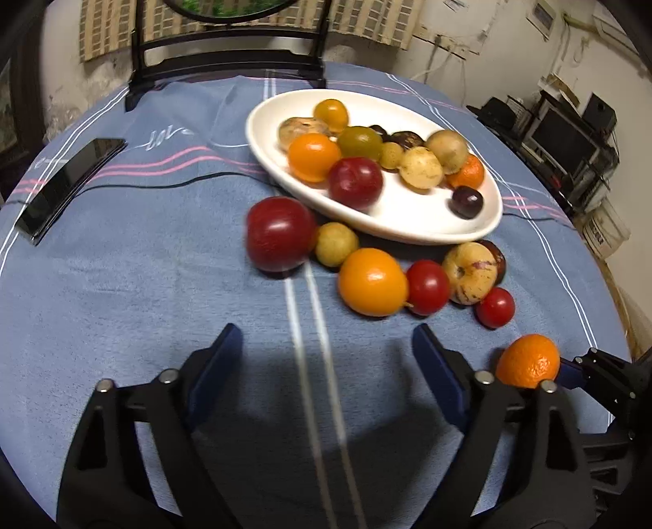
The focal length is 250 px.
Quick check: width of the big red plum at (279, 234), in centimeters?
Somewhere near 3.6 centimeters.
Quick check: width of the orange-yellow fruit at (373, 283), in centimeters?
Somewhere near 3.9 centimeters.
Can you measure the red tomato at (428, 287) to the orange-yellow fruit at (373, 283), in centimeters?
About 3.4 centimeters, straight-line.
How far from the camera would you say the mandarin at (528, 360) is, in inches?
3.7 inches or so.
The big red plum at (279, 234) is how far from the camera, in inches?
Around 4.7 inches.
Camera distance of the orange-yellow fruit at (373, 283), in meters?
0.120 meters from the camera.
